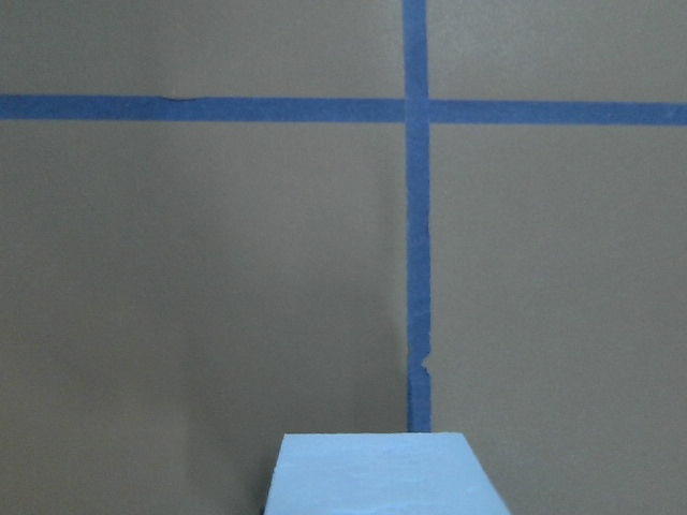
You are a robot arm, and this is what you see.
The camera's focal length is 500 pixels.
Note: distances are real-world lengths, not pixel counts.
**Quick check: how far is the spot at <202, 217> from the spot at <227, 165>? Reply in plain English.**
Measured point to point, the spot at <202, 217> and the spot at <227, 165> are 1 in apart.

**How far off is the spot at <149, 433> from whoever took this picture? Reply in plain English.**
The distance from the camera to the spot at <149, 433> is 8 in.

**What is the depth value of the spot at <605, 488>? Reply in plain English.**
The range from the camera to the spot at <605, 488> is 8 in.

